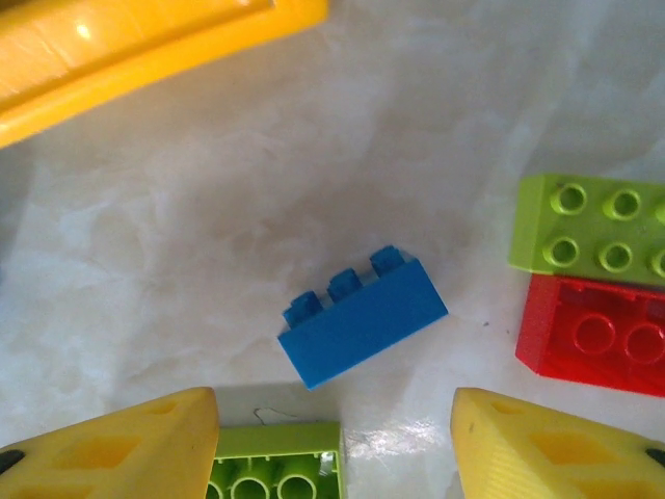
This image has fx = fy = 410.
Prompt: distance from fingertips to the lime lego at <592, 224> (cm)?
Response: Around 9.6 centimetres.

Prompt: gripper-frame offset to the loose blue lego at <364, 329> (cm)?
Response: 0.9 centimetres right / 0.0 centimetres up / 3.0 centimetres forward.

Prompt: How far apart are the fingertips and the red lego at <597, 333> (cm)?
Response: Around 9.0 centimetres.

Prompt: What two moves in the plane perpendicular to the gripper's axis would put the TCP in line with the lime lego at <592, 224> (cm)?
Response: 7.9 centimetres right / 2.7 centimetres up.

